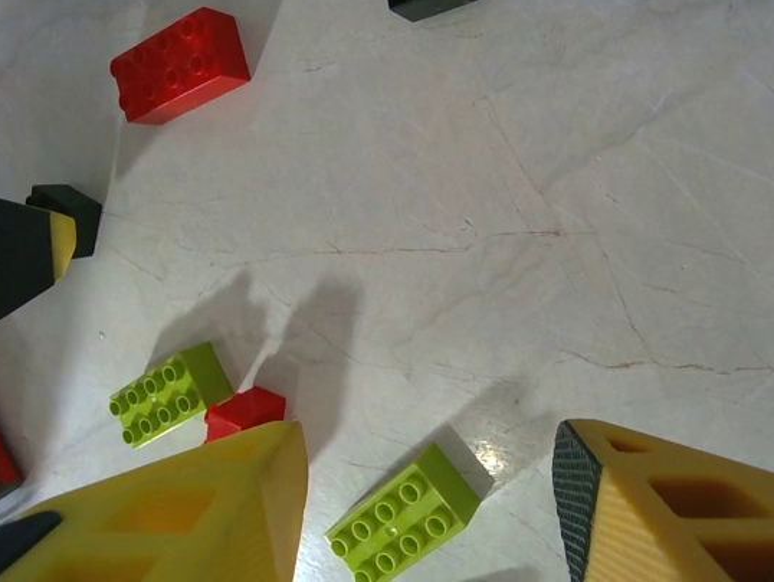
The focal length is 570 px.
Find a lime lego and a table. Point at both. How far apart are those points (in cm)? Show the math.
Lime lego: at (403, 513), depth ~ 23.0 cm
Table: at (465, 280), depth ~ 22.7 cm
Offset across the image ~ 9.9 cm
Depth offset = 23.0 - 22.7 = 0.3 cm
Total distance = sqrt(offset across the image**2 + depth offset**2) = sqrt(9.9**2 + 0.3**2) = 9.9 cm
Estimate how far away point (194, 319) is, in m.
0.292
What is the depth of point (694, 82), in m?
0.186
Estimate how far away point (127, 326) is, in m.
0.315
